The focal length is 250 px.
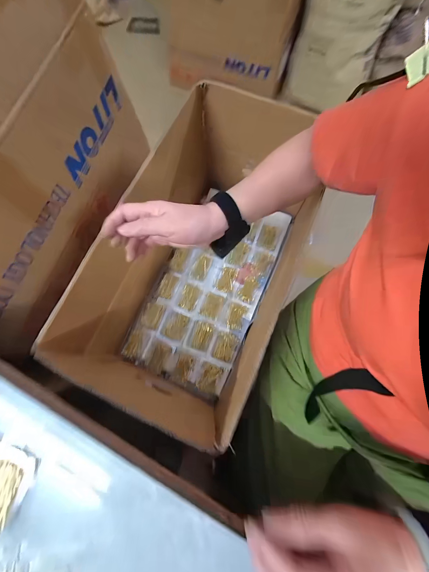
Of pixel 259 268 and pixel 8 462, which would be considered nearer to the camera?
pixel 8 462

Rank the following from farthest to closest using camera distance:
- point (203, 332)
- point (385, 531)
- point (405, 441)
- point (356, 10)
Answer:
point (356, 10) > point (203, 332) > point (405, 441) > point (385, 531)

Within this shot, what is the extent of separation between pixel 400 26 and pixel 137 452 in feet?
5.89

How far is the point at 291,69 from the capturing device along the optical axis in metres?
1.20

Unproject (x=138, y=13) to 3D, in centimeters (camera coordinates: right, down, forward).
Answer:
(-57.2, -205.0, 188.3)

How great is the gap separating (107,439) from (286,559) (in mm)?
209

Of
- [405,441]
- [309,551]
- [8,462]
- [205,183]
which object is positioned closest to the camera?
[309,551]

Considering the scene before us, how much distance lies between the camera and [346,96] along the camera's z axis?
51.84 inches

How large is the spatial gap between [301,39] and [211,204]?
1.27 meters

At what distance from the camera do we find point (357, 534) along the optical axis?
20.1 cm

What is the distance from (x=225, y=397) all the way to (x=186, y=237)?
41.9 centimetres

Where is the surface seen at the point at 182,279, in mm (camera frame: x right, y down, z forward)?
(-94, -19, 711)

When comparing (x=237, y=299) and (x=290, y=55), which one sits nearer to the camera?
(x=237, y=299)

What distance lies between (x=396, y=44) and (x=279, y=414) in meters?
1.68

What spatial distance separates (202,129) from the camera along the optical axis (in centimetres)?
55.8

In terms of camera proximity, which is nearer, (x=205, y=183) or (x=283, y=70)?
(x=205, y=183)

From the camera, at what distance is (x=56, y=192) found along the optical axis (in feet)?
1.47

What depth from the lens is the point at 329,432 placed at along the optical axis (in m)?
0.42

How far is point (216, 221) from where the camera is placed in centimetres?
32.0

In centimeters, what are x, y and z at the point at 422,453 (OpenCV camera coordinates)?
(25.5, 20.7, 30.5)

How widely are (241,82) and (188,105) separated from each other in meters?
1.08

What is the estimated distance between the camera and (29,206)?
0.41m

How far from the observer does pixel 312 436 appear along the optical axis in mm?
419
